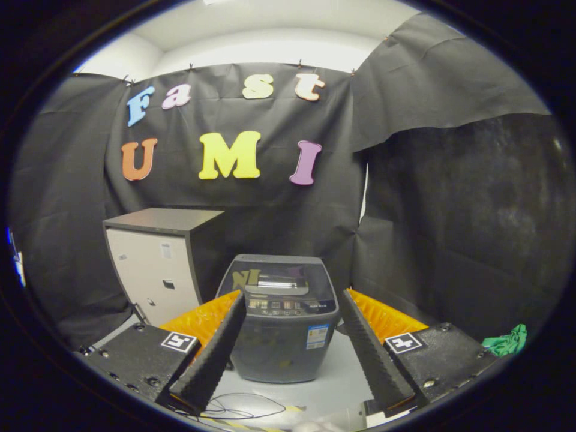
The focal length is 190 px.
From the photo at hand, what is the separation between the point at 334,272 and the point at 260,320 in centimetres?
77.4

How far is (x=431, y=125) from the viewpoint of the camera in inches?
17.43

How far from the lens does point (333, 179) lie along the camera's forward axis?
43.27 inches

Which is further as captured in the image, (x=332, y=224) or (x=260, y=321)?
(x=332, y=224)

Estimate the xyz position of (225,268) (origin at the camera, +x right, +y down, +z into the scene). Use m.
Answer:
(-0.263, 0.251, 0.757)

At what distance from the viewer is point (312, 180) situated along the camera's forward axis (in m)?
1.115

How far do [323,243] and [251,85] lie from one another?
1.237m

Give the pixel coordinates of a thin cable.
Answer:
[238,409]

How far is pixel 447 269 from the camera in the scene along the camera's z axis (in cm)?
50.9

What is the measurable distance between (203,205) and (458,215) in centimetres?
123.6

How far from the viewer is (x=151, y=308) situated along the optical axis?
527 mm

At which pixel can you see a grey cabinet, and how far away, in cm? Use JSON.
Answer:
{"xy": [157, 270], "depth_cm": 48.5}

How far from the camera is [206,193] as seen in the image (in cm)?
104.8

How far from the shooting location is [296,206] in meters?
1.142

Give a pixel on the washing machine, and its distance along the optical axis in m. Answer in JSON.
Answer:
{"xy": [282, 324], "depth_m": 0.492}

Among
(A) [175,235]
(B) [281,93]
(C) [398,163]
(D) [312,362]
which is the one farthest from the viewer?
(B) [281,93]

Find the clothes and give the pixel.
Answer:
[505,342]

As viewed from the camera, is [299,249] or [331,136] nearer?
[331,136]

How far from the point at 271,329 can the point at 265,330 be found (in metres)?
0.023

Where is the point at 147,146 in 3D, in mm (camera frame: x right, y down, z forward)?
(-908, -510, 911)

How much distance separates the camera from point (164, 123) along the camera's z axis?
2.923ft
